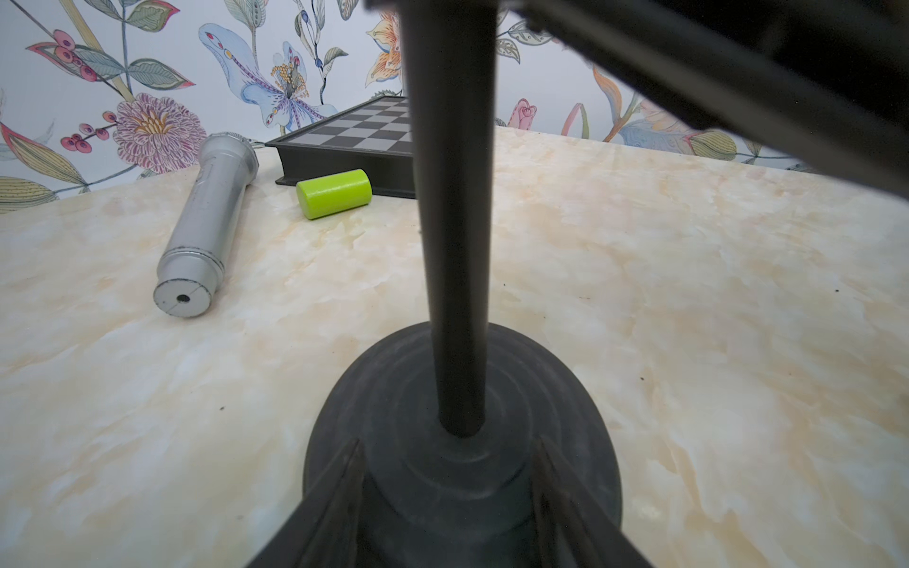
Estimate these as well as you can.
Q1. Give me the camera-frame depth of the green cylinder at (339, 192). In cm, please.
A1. Approx. 27.0 cm.

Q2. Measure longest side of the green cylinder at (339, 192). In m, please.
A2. Approx. 0.060 m.

